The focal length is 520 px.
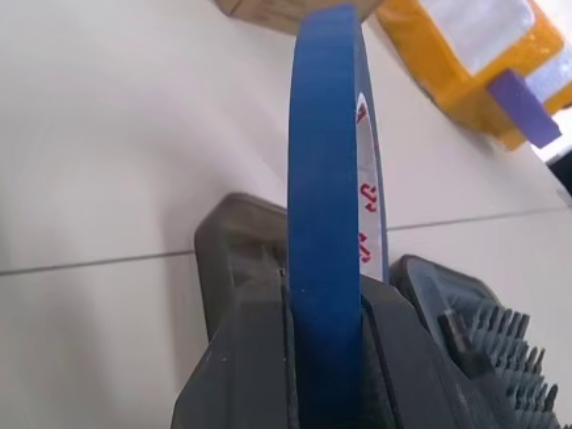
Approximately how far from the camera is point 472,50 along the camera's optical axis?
17.24 inches

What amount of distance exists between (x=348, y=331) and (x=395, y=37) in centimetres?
45.3

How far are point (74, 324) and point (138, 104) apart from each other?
91 millimetres

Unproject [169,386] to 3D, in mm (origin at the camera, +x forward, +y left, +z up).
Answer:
(125, 29, -43)

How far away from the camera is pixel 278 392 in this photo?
60 mm

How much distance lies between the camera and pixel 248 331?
6.9cm

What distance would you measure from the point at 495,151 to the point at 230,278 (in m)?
0.451

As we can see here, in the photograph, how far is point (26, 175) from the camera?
0.439 feet

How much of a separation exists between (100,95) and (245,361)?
0.134 meters

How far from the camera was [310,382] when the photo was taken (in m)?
0.073

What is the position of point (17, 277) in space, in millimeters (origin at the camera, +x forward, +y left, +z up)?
(116, 62, -14)

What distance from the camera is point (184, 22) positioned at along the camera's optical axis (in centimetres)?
24.1

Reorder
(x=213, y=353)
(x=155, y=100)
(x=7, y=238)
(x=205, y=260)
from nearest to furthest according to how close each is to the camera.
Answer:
(x=213, y=353), (x=7, y=238), (x=205, y=260), (x=155, y=100)

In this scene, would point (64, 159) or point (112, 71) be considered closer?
point (64, 159)

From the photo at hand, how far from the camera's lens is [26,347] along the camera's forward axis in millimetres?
107

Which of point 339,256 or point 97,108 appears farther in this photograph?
point 97,108

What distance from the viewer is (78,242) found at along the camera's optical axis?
133 millimetres
